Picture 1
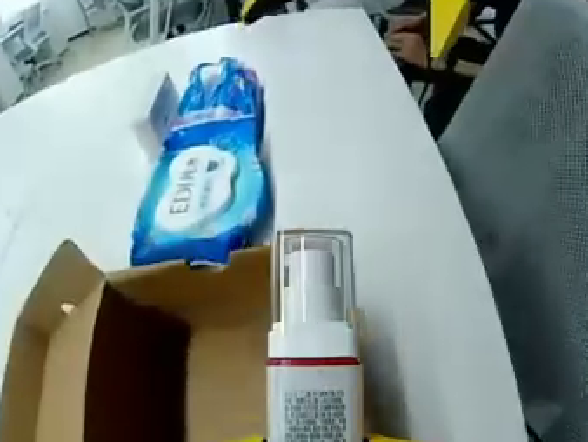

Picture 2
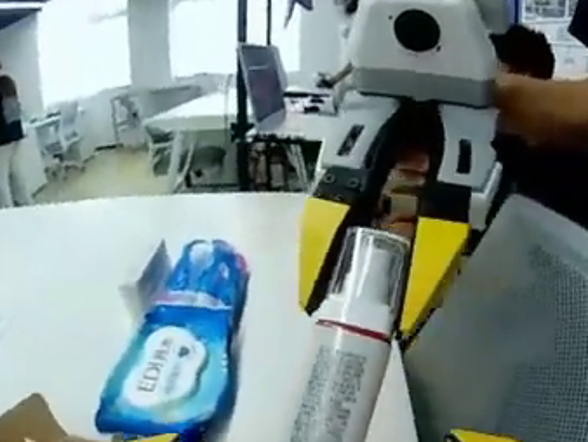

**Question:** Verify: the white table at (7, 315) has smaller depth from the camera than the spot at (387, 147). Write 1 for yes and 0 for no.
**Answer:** 0

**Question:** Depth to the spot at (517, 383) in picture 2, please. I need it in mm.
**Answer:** 224 mm

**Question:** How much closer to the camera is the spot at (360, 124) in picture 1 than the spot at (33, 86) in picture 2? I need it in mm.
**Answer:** 3920 mm

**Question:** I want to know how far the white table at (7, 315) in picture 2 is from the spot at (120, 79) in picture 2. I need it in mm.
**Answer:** 5141 mm

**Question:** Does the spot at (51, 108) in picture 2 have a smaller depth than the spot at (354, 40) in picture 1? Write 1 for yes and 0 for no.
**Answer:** 0

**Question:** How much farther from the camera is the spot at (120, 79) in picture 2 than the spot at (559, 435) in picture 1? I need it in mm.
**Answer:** 4429 mm

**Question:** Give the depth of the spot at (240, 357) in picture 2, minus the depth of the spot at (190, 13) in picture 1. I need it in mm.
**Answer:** -1785 mm

